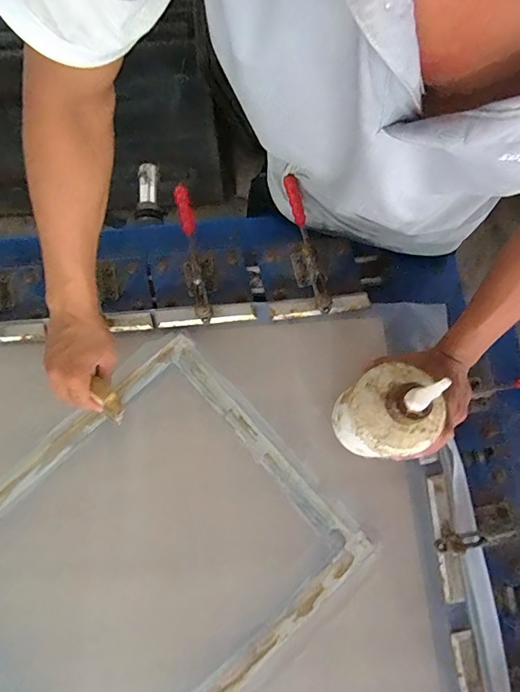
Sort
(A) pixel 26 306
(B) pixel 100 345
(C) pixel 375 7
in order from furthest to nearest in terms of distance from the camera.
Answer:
(A) pixel 26 306
(B) pixel 100 345
(C) pixel 375 7

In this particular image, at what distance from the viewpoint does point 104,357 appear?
493 mm

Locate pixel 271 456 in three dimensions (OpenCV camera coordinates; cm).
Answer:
(1.5, 15.0, 55.1)

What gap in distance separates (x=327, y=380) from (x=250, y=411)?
120 millimetres

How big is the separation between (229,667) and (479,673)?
29.5 centimetres

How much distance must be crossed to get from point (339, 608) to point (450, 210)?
48.8 centimetres

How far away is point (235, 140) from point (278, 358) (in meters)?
1.076

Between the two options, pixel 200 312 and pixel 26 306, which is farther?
pixel 26 306

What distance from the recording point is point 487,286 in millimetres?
458

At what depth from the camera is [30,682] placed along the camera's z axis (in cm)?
50.2

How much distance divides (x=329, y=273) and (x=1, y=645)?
0.666 m

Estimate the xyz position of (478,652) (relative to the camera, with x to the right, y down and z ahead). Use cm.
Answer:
(25.7, 36.1, 47.9)

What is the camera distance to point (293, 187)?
0.596 meters

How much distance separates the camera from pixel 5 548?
53.7 cm

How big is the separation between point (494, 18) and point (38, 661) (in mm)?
746

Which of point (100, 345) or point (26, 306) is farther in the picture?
point (26, 306)

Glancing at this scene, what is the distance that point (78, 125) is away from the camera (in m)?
0.362

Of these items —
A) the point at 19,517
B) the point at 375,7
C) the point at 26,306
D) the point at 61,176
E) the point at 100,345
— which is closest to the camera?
the point at 375,7

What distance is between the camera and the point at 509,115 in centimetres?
20.7

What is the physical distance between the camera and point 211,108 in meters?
1.267

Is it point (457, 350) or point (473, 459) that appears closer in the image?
point (457, 350)

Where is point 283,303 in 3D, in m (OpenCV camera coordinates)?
(0.036, -0.064, 0.609)

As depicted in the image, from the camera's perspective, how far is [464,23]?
0.664ft
